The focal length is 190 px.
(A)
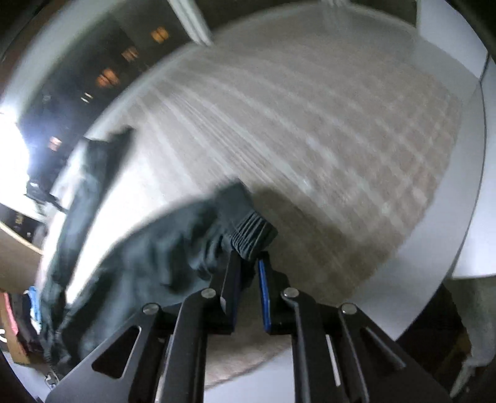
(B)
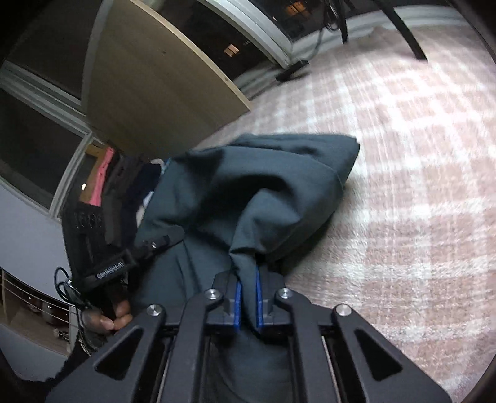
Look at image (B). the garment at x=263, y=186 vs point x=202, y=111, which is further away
point x=202, y=111

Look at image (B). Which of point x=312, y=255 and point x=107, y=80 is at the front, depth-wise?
point x=312, y=255

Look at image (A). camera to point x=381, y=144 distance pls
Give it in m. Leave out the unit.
0.176

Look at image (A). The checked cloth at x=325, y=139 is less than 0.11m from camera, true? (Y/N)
N

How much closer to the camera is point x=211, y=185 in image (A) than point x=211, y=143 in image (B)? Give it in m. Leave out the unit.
0.188

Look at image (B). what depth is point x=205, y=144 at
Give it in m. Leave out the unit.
0.444

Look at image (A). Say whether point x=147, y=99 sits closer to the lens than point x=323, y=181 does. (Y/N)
N

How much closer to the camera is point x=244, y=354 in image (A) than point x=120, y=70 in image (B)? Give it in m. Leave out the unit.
0.142

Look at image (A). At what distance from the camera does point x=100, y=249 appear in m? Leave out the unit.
0.253

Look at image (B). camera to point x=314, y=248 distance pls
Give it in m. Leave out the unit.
0.141

